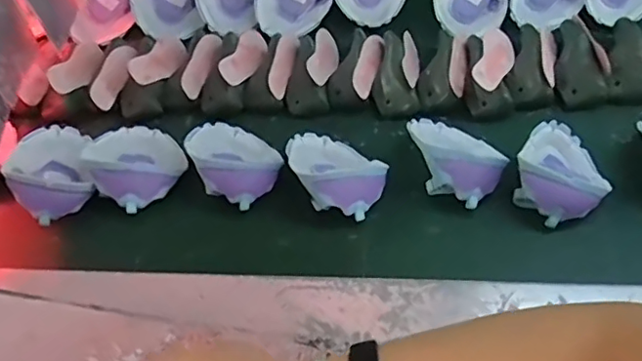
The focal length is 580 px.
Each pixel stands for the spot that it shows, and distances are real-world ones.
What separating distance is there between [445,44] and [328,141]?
277mm

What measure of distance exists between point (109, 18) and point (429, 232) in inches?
31.04

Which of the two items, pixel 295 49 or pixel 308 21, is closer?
pixel 295 49

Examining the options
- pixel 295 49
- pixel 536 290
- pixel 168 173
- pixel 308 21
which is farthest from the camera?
pixel 308 21

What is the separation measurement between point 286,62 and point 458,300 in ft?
1.59

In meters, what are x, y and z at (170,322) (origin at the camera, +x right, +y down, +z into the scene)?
(-0.178, 0.170, 0.699)

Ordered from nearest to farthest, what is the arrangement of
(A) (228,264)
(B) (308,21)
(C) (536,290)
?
(C) (536,290) → (A) (228,264) → (B) (308,21)

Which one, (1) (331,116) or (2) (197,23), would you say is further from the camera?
(2) (197,23)

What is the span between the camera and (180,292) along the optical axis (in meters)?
0.73

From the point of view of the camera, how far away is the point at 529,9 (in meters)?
1.06

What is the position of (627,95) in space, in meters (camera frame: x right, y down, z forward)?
(0.496, -0.138, 0.919)

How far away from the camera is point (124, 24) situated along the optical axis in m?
1.19

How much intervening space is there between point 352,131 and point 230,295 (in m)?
0.34

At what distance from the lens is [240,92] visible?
982mm

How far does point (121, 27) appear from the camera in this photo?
1.19 meters

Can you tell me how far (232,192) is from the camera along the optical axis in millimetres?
821

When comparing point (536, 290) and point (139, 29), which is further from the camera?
point (139, 29)

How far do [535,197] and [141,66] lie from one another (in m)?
0.65

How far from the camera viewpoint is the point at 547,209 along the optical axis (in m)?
0.75

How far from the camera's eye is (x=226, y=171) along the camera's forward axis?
81.6 cm

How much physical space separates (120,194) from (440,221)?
0.45m

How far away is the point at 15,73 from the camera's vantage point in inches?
37.29

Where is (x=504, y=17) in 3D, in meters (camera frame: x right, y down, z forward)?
(0.333, -0.294, 1.054)
